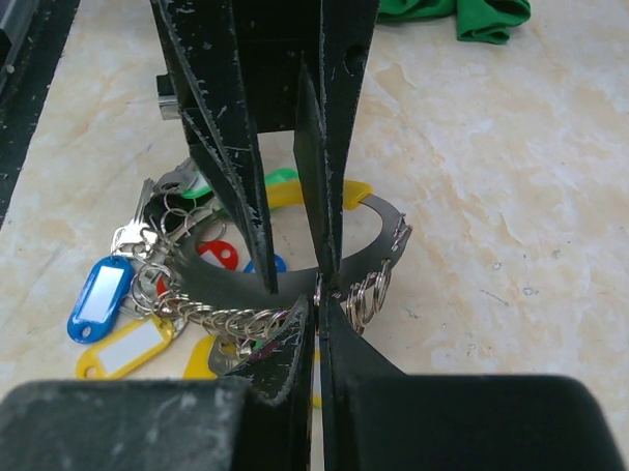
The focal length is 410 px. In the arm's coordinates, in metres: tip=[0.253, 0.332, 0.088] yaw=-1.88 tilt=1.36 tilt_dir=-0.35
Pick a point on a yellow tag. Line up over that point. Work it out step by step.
Yellow tag: pixel (135, 344)
Where the gripper would land: (298, 355)
Offset right in the picture: about -0.083 m
Offset up in the picture: about 0.002 m
Picture right, in the arm's axes = (cos(yaw), sin(yaw)) = (cos(-1.88), sin(-1.88)) = (-0.304, -0.953)
Picture up, in the arm's axes = (-sin(yaw), cos(yaw)) = (0.953, -0.304)
Move = offset right * picture right + offset up * picture up = -0.083 * (-0.304, -0.953) + 0.002 * (0.953, -0.304) = (0.027, 0.078) m
Target = tip + move = (0.253, 0.332) + (0.027, 0.078) = (0.280, 0.410) m
Distance to move = sqrt(0.027^2 + 0.078^2) = 0.083 m
Lined up before the move (within 0.02 m)? 0.083 >= 0.02, so no
